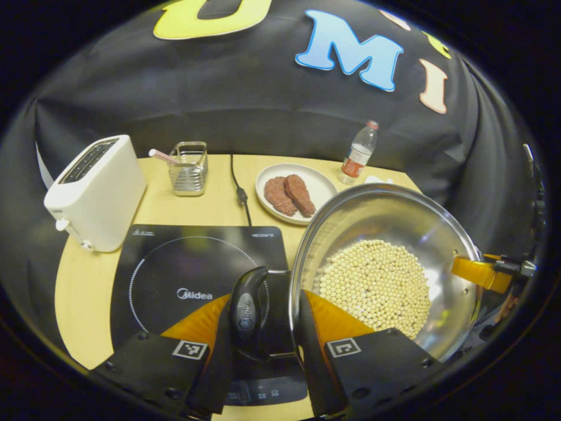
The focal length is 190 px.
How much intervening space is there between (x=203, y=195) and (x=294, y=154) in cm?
35.0

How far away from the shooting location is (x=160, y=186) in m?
0.412

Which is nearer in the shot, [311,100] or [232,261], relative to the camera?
[232,261]

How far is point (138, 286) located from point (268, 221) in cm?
29.9

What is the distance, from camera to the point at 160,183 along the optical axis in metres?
0.420

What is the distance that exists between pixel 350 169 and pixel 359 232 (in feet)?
1.151

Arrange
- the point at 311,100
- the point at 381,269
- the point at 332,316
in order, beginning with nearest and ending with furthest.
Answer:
1. the point at 332,316
2. the point at 381,269
3. the point at 311,100

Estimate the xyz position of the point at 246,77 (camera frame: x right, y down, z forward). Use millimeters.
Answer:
(-77, -395, 364)

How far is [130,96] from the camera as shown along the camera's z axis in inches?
11.21

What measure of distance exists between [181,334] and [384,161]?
83.9cm

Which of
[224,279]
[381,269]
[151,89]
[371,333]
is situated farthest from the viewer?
[151,89]

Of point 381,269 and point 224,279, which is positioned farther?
point 224,279

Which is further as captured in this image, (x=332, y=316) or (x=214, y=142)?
(x=214, y=142)

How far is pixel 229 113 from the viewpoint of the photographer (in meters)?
0.447

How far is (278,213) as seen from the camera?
0.396 metres

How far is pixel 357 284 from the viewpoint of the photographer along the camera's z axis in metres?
0.196

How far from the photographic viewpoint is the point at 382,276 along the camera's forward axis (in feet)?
0.671

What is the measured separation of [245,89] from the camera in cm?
39.7

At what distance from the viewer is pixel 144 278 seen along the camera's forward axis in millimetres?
212

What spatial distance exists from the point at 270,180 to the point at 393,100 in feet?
1.805

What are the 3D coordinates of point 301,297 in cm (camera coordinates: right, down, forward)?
(1.7, 7.4, 12.6)

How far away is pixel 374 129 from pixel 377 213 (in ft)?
1.098

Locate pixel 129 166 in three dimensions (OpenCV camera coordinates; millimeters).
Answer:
(-322, -110, 295)
